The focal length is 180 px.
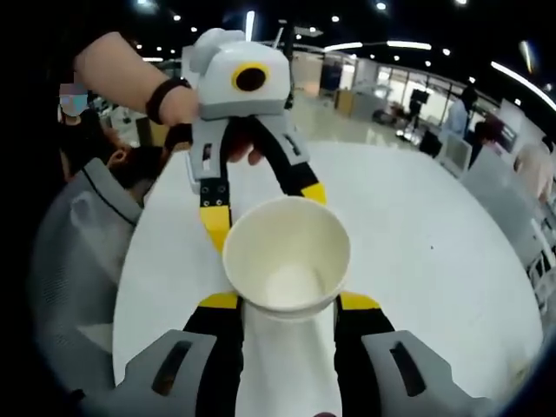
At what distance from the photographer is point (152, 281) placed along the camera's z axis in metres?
0.207

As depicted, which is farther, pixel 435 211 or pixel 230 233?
pixel 435 211

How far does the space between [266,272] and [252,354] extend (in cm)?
13.0

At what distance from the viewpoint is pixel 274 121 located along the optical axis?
0.156 metres

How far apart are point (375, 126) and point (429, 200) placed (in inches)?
185.61

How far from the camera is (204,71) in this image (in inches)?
3.97

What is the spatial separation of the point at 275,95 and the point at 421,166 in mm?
790

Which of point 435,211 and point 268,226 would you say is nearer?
point 268,226

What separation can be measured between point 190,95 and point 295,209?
17.6 cm

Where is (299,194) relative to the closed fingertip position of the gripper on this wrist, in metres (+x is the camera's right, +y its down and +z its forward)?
(-0.002, -0.069, 0.018)

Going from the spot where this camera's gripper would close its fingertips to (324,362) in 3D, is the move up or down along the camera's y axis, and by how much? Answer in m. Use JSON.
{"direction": "down", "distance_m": 0.121}

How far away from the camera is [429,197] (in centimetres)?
44.6

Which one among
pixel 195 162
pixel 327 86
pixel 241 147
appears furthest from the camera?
pixel 327 86

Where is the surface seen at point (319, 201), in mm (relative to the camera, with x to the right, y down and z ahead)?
(25, -7, 143)

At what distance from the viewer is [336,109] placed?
13.832ft

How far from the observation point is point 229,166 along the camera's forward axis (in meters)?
0.455

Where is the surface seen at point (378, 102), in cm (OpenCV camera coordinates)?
(227.3, -273.5, 361.3)

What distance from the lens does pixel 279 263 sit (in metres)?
0.130

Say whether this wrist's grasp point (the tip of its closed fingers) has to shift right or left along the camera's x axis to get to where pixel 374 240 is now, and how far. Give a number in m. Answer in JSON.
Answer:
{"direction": "right", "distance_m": 0.148}

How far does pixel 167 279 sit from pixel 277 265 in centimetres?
19.9

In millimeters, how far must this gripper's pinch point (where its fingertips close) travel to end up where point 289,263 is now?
20

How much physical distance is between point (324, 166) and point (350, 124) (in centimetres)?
408.9

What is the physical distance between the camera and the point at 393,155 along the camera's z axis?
658mm

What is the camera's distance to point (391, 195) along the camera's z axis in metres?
0.422

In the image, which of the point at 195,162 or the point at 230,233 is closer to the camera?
the point at 230,233

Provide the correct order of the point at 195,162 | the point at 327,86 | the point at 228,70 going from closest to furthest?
the point at 228,70
the point at 195,162
the point at 327,86

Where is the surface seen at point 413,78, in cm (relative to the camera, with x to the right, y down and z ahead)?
(323.4, -339.7, 292.3)
